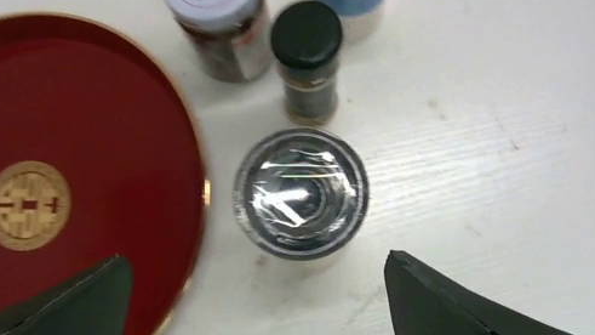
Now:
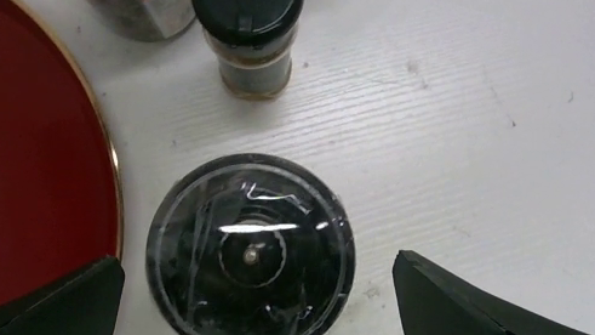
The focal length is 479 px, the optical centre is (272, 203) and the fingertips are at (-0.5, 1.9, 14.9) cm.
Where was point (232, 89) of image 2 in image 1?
[291, 115]
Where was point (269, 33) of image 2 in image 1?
[319, 62]
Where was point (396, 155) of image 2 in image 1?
[419, 170]
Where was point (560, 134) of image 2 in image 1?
[555, 156]
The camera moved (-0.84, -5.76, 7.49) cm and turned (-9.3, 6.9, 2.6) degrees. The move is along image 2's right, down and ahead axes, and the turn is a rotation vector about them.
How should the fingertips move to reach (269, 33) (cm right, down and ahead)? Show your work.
In image 1: (319, 62)
Lens distortion: small
Without the rotation = (319, 62) rotated by (9.3, -6.9, -2.6) degrees = (254, -28)
Shift in y = -28 - 33 = -61 px
Pixels from centre = -28 - 203 = -231 px
Depth = (focal length * move down - pixels from centre * move ahead) / shift = (479 * (-5.76) - (-231) * 7.49) / (-61) = (-2759.04 - (-1730.19)) / (-61) = -1028.85 / (-61) = 16.9 cm
Right of the camera = (x - centre x) * depth / focal length = (269 - 272) * 16.9 / 479 = -0.1 cm
Down from the camera = (y - centre y) * depth / focal length = (33 - 203) * 16.9 / 479 = -6.0 cm
From the fingertips = (right, down, depth) - fingertips = (-0.1, -6.0, 16.9) - (-0.5, 1.9, 14.9) = (0.4, -7.9, 2.0) cm
Between the fingers? no
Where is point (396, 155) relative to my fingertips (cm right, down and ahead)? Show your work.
In image 1: (419, 170)
Lens distortion: small
Without the rotation = (419, 170) rotated by (9.3, -6.9, -2.6) degrees = (357, 87)
Shift in y = 87 - 155 = -68 px
Pixels from centre = 87 - 203 = -116 px
Depth = (focal length * move down - pixels from centre * move ahead) / shift = (479 * (-5.76) - (-116) * 7.49) / (-68) = (-2759.04 - (-868.84)) / (-68) = -1890.2 / (-68) = 27.8 cm
Right of the camera = (x - centre x) * depth / focal length = (396 - 272) * 27.8 / 479 = 7.2 cm
Down from the camera = (y - centre y) * depth / focal length = (155 - 203) * 27.8 / 479 = -2.8 cm
From the fingertips = (right, down, depth) - fingertips = (7.2, -2.8, 27.8) - (-0.5, 1.9, 14.9) = (7.7, -4.7, 12.9) cm
Between the fingers? no
